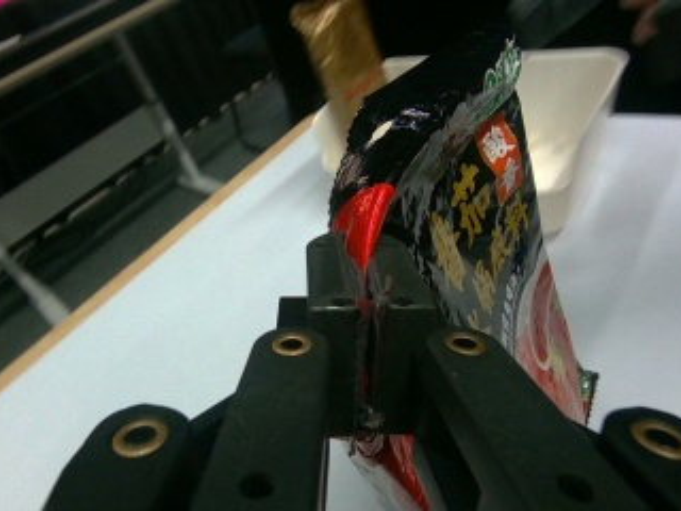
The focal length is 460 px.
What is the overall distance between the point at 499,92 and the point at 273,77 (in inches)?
111.07

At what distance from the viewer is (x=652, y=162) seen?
1.349 ft

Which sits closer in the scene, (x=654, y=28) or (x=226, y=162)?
(x=654, y=28)

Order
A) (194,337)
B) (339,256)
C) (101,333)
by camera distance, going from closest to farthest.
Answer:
(339,256), (194,337), (101,333)

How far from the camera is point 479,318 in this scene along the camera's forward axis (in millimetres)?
146

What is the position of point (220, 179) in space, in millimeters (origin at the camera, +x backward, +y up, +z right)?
(-2012, 334, -534)

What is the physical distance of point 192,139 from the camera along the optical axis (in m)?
2.43

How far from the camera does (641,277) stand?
0.33 meters

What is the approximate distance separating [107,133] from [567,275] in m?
1.74

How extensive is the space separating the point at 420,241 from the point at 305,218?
0.38m

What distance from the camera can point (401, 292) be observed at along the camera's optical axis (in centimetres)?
8.3

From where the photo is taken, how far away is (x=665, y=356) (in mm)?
287

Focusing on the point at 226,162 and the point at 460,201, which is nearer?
the point at 460,201

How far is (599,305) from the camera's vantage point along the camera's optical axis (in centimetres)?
32.3

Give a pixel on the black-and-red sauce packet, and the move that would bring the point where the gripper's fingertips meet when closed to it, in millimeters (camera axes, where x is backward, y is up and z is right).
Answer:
(454, 203), offset (-23, 23, 31)

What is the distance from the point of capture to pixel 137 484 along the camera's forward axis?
0.162 feet

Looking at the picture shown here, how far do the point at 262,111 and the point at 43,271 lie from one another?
1.31 meters

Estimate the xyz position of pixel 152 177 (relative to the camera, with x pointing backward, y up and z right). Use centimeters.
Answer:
(-217.8, 37.7, -91.4)
